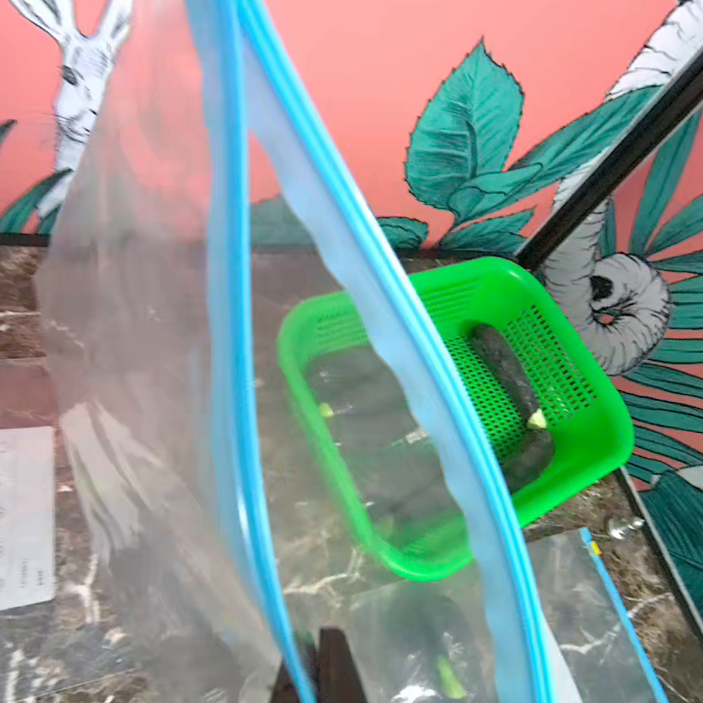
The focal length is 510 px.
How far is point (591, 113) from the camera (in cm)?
65.0
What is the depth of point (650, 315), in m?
0.702
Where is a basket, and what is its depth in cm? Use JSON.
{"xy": [483, 291], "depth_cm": 64.0}
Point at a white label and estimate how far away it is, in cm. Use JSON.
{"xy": [16, 498], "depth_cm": 42.1}
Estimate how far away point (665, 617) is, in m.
0.582
